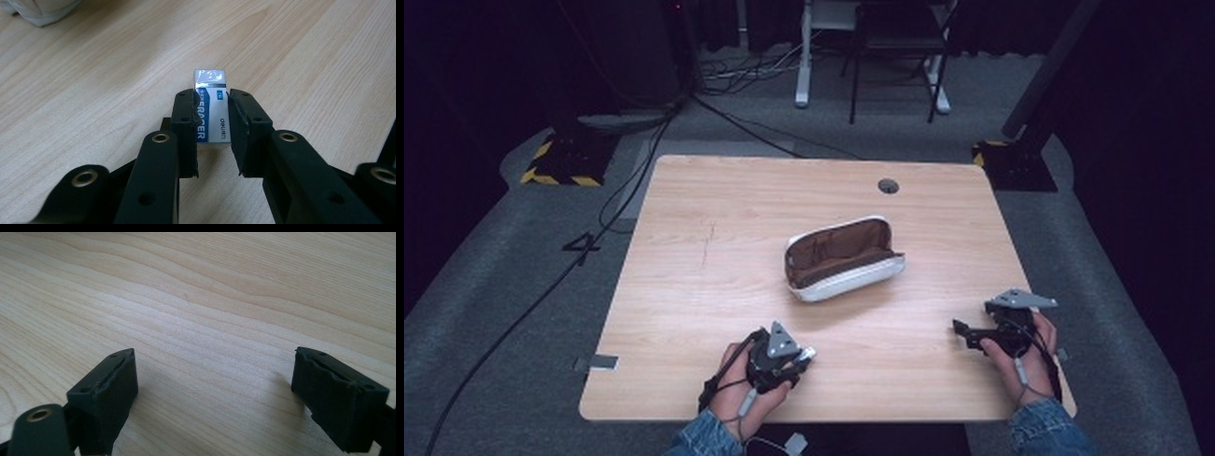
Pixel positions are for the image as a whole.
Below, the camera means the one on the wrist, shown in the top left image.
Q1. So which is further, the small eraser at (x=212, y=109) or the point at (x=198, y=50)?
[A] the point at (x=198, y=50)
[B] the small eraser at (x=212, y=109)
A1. [A] the point at (x=198, y=50)

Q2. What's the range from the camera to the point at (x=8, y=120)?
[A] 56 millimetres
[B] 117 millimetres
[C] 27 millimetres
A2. [B] 117 millimetres

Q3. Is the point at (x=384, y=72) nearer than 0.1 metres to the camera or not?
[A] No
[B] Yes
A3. [A] No

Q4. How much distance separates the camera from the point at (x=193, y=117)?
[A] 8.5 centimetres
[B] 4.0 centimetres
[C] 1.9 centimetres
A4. [A] 8.5 centimetres

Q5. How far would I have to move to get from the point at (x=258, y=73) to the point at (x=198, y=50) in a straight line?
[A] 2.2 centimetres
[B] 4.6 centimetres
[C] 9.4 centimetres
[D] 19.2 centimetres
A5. [B] 4.6 centimetres

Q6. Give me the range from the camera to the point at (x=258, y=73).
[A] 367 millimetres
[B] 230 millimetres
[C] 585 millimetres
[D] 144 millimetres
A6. [D] 144 millimetres

